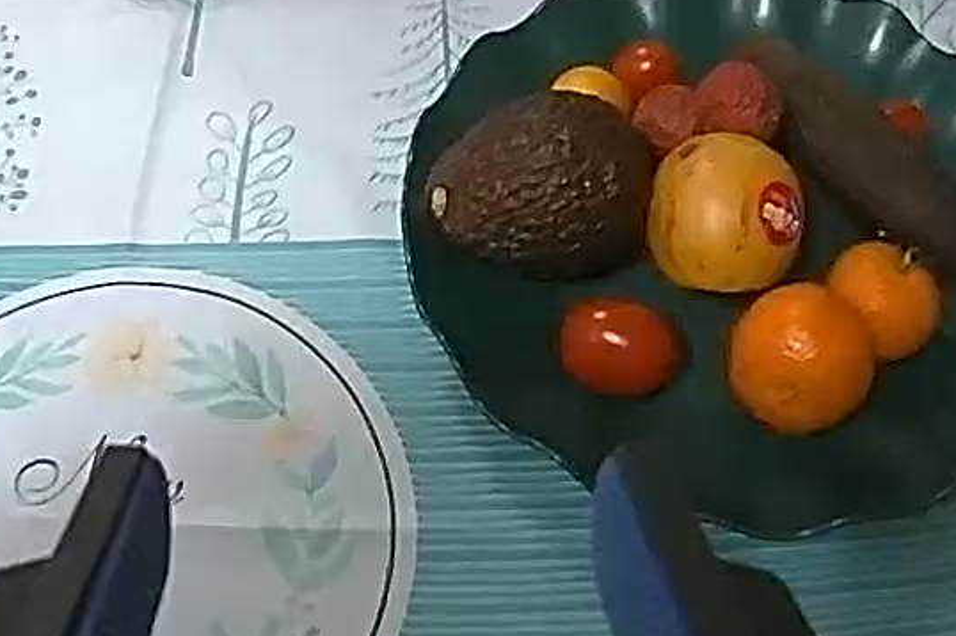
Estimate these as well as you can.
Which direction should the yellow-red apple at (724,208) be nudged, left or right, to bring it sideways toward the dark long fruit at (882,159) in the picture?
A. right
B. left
A
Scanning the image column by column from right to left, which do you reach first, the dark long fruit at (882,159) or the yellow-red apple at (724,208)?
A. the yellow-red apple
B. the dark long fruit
B
